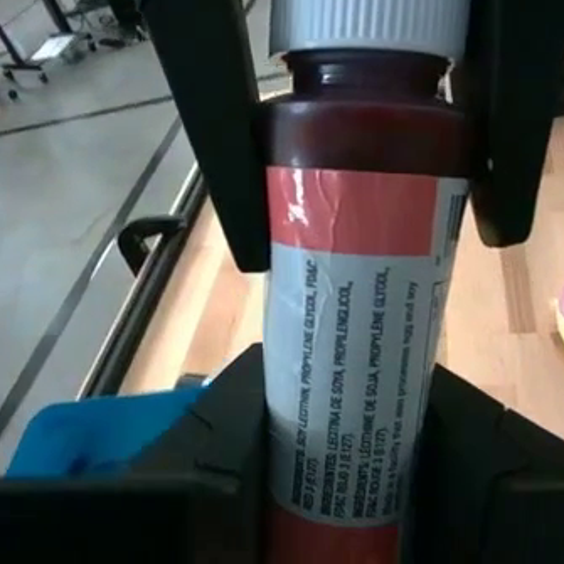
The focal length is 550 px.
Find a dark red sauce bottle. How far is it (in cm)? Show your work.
Location: (364, 295)
Endpoints: (272, 257), (452, 263)
Size in the image = √((452 − 272)² + (263 − 257)²) = 180 px
True size ≈ 2.3 cm
Depth = focal length × true size ÷ size in the image = 550 × 2.3 ÷ 180 = 7.0 cm
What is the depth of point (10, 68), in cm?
395.0
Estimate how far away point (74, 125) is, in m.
3.275
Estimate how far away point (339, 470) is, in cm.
7.1
